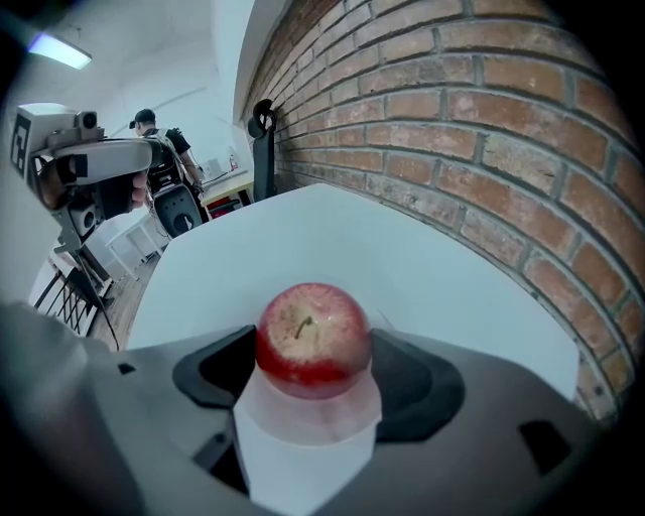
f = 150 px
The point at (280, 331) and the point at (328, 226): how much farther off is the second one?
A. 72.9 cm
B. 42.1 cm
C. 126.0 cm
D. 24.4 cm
D.
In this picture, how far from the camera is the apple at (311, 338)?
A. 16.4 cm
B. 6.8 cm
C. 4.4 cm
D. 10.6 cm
B.
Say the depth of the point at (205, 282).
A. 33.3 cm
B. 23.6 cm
B.
